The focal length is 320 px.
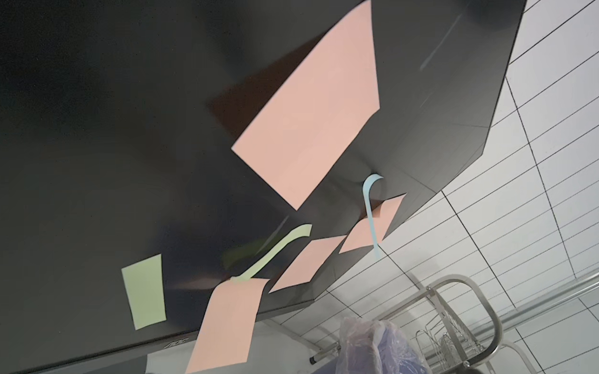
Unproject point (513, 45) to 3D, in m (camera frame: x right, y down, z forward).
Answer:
(0.158, -0.097, 0.245)

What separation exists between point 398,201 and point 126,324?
11.76 inches

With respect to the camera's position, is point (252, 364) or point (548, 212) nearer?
point (252, 364)

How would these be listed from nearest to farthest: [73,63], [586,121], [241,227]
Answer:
[73,63], [241,227], [586,121]

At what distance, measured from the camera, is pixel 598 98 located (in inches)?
21.18

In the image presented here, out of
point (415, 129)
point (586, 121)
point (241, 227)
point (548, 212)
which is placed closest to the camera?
point (241, 227)

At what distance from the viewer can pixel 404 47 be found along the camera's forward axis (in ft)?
0.54

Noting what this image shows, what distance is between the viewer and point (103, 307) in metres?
0.17

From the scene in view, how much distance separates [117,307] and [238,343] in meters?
0.13

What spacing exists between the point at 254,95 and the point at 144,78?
0.04 meters

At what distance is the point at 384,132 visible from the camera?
0.730 ft

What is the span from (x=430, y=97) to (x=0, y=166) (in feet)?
0.74

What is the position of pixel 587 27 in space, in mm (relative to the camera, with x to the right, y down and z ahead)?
(404, -209, 467)

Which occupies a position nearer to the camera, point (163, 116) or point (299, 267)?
point (163, 116)

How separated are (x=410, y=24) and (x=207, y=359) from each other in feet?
0.85

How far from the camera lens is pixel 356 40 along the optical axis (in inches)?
5.47

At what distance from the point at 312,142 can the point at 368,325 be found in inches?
14.38

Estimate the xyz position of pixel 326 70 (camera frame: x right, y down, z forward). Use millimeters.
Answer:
(12, -46, 140)

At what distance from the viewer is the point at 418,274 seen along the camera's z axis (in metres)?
0.73

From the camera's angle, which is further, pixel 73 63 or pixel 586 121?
pixel 586 121

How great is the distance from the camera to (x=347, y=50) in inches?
5.50

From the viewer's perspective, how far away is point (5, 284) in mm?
121

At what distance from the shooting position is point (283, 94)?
130mm
